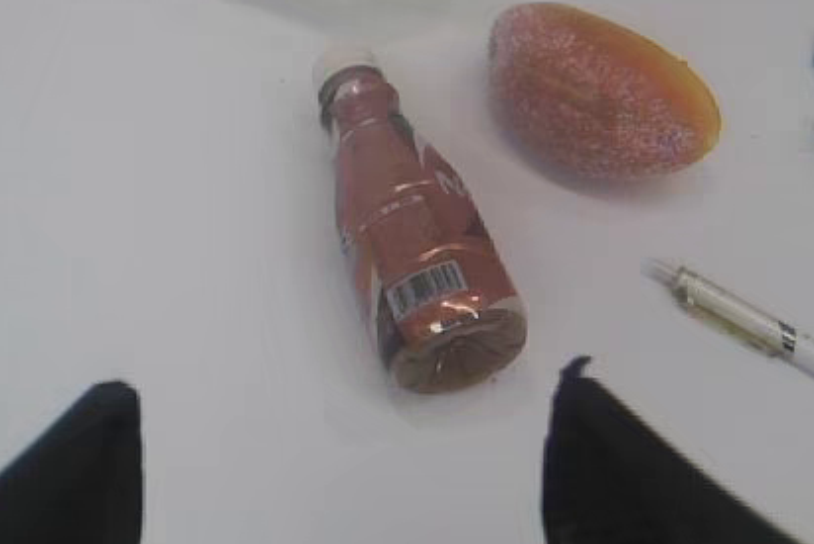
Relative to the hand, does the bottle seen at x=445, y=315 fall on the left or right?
Right, I think.
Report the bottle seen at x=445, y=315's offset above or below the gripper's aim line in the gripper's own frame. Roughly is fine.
Move 4 inches down.
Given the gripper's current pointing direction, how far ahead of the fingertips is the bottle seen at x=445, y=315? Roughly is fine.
Around 8 inches forward.
